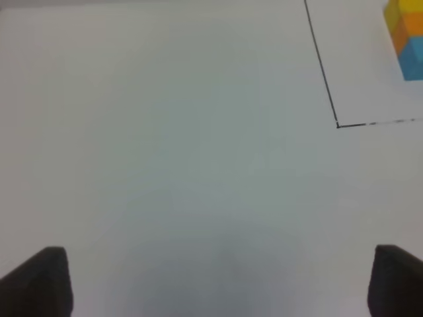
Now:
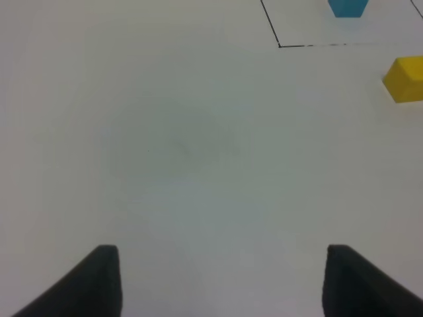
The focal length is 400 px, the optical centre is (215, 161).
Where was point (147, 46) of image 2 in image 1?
[197, 136]
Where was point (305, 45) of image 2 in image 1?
[367, 124]
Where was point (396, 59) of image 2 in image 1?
out of view
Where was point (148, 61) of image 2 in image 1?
[199, 155]
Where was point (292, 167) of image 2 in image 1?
[346, 289]
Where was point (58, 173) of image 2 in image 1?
[117, 298]
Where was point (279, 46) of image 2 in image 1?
[338, 126]
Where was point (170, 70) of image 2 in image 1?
[221, 165]
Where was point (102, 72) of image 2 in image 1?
[155, 172]
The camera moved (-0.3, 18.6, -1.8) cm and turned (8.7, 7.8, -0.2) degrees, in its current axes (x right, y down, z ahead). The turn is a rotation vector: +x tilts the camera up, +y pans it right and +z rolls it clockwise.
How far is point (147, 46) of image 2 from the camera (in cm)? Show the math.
In image 1: (197, 136)
Lens distortion: small
With the camera's turn undone = (197, 136) rotated by (-8.7, -7.8, 0.2) degrees = (142, 197)
Disparity in y = 197 - 46 = 151 px
Pixels from centre = 197 - 161 = 36 px
Depth = (focal length * move down - pixels from centre * move ahead) / disparity = (400 * 18.6 - 36 * (-1.8)) / 151 = (7440 - (-64.8)) / 151 = 7504.8 / 151 = 49.7 cm
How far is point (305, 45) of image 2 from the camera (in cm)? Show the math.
In image 1: (367, 124)
Lens distortion: small
With the camera's turn undone = (367, 124) rotated by (-8.7, -7.8, 0.2) degrees = (307, 186)
Disparity in y = 186 - 45 = 141 px
Pixels from centre = 186 - 161 = 25 px
Depth = (focal length * move down - pixels from centre * move ahead) / disparity = (400 * 18.6 - 25 * (-1.8)) / 141 = (7440 - (-45)) / 141 = 7485 / 141 = 53.1 cm
